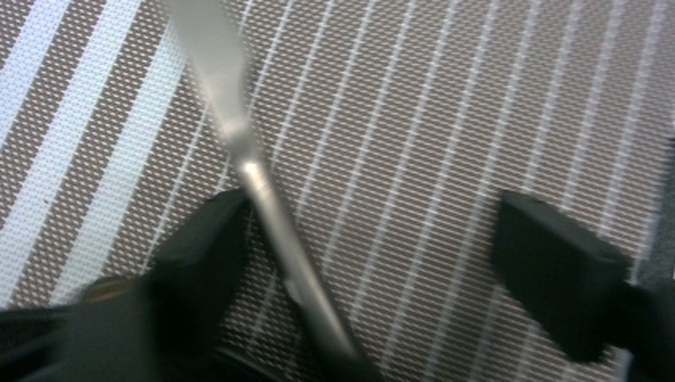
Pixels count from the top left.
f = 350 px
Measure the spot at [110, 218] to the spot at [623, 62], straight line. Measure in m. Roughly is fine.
It's about 0.17 m.
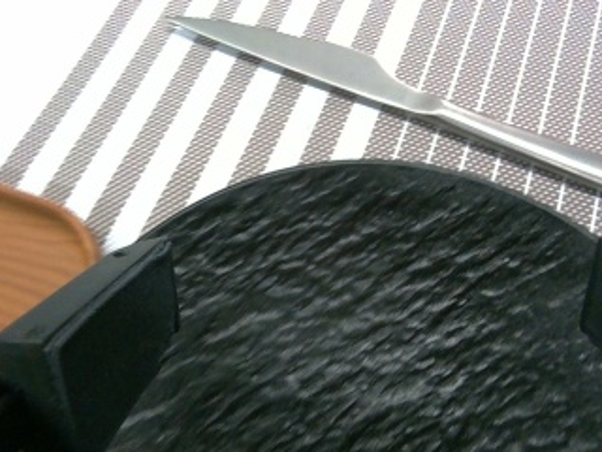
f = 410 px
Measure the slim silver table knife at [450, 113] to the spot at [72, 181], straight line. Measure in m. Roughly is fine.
It's about 0.15 m.
